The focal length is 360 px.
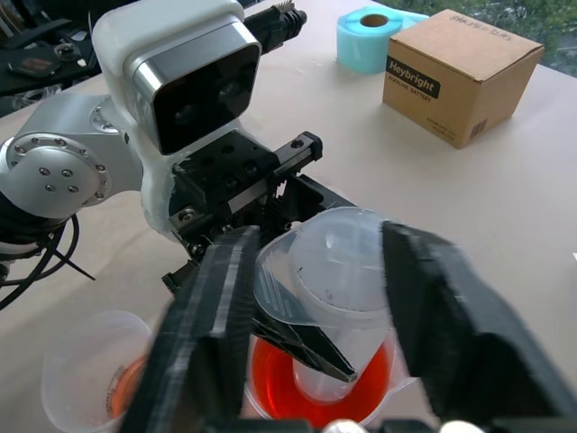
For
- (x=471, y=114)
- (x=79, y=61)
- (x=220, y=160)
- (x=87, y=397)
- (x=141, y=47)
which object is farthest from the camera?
(x=79, y=61)

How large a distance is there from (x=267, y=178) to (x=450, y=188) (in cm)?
29.4

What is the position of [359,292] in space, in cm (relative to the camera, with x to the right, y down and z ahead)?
(2.3, 2.3, 10.8)

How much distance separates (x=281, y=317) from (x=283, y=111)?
1.387ft

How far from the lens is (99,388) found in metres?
0.29

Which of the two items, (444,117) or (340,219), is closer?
(340,219)

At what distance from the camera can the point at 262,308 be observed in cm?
11.8

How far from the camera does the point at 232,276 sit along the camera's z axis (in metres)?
0.07

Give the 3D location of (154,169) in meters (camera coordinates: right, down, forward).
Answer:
(-0.056, -0.021, 0.153)

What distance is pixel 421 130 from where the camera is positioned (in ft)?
1.43

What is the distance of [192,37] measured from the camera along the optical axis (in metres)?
0.10

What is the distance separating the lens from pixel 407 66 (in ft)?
1.34

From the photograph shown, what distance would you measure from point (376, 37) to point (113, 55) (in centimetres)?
46.4

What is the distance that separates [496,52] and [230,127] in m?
0.34

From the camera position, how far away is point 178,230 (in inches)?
5.59

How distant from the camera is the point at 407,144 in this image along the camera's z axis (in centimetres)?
42.6

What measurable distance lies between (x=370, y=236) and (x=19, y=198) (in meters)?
0.21

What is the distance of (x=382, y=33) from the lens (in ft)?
1.57

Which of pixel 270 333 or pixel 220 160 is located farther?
pixel 220 160

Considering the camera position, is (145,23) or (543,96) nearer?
(145,23)

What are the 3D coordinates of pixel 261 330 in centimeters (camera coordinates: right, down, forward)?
(-0.8, 4.1, 12.7)

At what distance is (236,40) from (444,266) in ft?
0.29

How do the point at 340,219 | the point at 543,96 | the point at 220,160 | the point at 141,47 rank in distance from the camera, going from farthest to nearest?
the point at 543,96
the point at 220,160
the point at 340,219
the point at 141,47
